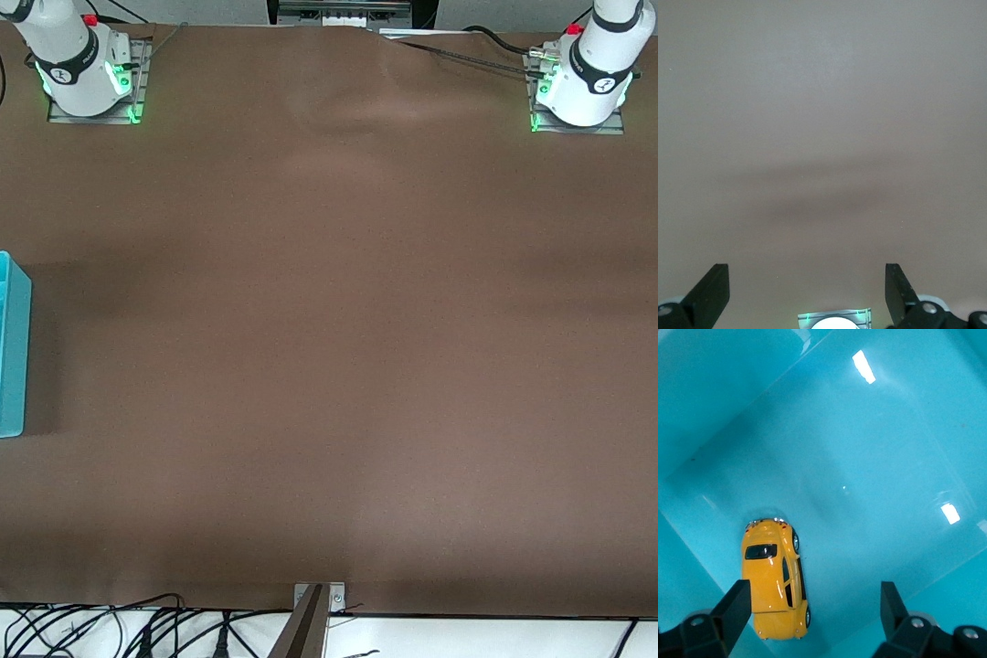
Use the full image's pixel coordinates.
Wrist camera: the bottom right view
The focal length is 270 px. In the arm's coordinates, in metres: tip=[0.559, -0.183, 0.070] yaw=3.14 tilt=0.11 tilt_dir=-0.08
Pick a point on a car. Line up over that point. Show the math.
Car: pixel (775, 578)
Going straight down, the gripper lands at: (831, 553)
Error right in the picture ≈ -0.040 m
Error up in the picture ≈ -0.010 m
Picture right, in the arm's axes = (cos(yaw), sin(yaw)) = (cos(3.14), sin(3.14)) = (-1.000, 0.002)
Picture up, in the arm's axes = (-sin(yaw), cos(yaw)) = (-0.002, -1.000)
Move = error right · picture right + error up · picture up = -0.040 · (-1.000, 0.002) + (-0.010) · (-0.002, -1.000) = (0.040, 0.010) m
Goal = tip + move = (0.559, -0.183) + (0.040, 0.010) = (0.599, -0.173) m
Distance to move = √(0.040² + 0.010²) = 0.041 m
Lined up before moving (within 0.02 m)? 0.041 ≥ 0.02, so no
